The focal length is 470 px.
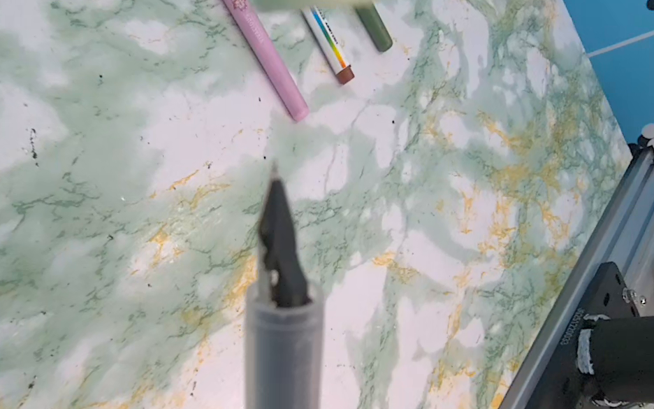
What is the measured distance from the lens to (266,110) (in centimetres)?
26.4

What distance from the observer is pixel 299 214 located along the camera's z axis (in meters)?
0.261

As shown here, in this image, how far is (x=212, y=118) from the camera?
0.785ft

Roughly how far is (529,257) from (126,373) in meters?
0.328

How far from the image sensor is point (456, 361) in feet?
1.029

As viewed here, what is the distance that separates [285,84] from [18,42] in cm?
13.0

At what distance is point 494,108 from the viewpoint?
0.417 meters

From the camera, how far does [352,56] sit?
319 mm

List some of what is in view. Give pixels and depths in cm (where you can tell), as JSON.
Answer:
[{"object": "brown-ended white pen", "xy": [331, 45], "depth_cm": 29.6}, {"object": "dark green pen", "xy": [375, 25], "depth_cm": 33.0}, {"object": "pale grey-green pen", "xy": [281, 391]}]

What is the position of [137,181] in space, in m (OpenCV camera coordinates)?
(-0.086, -0.010, 0.206)

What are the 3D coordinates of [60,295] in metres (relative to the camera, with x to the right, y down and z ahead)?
(-0.106, 0.033, 0.173)

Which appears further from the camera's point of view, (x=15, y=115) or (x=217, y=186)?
(x=217, y=186)

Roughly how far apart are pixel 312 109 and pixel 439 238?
0.121 meters

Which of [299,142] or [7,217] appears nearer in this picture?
[7,217]

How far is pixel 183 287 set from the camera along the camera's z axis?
20.7cm

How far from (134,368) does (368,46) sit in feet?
0.795

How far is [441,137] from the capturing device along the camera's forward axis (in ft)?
1.183

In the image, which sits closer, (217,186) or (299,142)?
(217,186)
